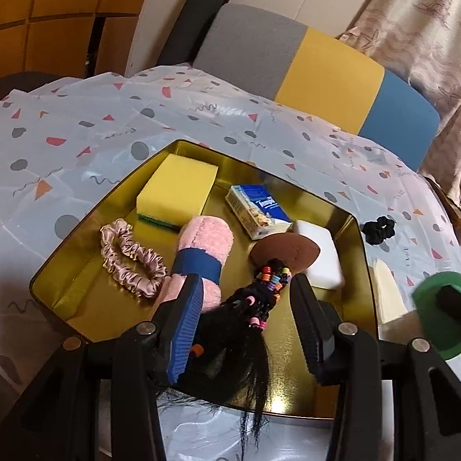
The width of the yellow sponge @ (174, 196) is 2.8 inches.
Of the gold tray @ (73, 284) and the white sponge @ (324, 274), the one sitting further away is the white sponge.
